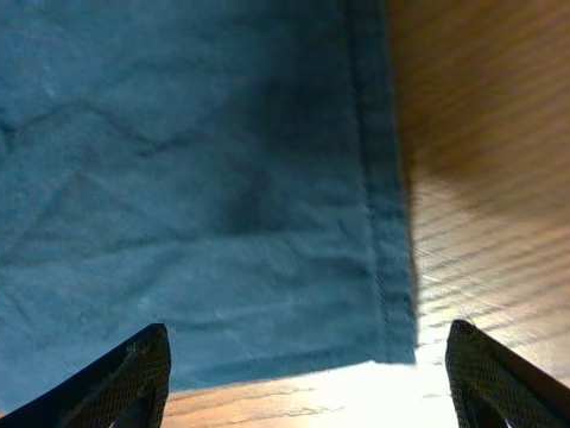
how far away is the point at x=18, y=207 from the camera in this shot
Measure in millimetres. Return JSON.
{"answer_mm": 166}
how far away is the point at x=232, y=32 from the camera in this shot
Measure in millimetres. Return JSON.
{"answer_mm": 128}
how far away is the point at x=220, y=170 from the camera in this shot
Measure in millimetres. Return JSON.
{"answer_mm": 141}
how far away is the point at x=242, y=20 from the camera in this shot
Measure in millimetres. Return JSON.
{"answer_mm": 126}
